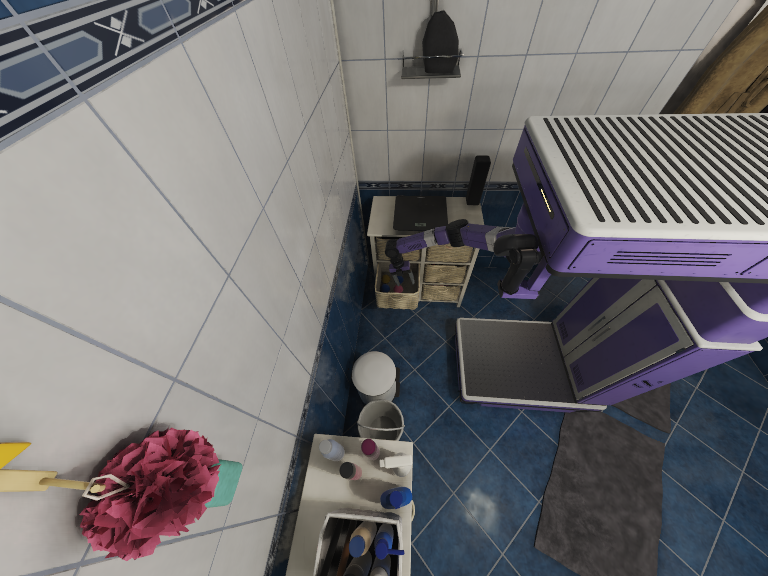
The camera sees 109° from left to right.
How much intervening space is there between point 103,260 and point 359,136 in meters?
1.44

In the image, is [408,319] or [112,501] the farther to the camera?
[408,319]

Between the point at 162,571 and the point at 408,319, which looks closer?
the point at 162,571

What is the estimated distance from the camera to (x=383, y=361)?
4.897ft

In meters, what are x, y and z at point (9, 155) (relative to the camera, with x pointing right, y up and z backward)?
(-0.320, 0.113, -0.235)

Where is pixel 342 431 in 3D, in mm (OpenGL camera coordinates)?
(-241, -834, -1603)

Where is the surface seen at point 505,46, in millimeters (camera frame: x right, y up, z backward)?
(506, 1006, -1148)

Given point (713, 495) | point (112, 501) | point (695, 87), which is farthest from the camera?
point (713, 495)

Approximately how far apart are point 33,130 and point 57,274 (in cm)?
13.1

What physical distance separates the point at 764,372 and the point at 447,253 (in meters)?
2.08

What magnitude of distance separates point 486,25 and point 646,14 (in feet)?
1.92

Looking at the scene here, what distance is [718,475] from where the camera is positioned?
1.42 metres

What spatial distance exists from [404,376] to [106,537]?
1604 mm

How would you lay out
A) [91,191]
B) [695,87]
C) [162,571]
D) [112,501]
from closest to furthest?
[112,501]
[91,191]
[162,571]
[695,87]

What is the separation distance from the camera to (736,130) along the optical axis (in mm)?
705

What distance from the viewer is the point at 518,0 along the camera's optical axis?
103.9 cm

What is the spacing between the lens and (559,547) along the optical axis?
1.28 meters

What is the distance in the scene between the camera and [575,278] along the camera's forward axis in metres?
2.18

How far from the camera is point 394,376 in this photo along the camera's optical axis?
1461 mm

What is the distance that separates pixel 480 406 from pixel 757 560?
4.204 ft

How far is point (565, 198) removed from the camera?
0.59 meters

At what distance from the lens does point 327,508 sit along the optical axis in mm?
848

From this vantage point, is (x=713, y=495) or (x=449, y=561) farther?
(x=713, y=495)
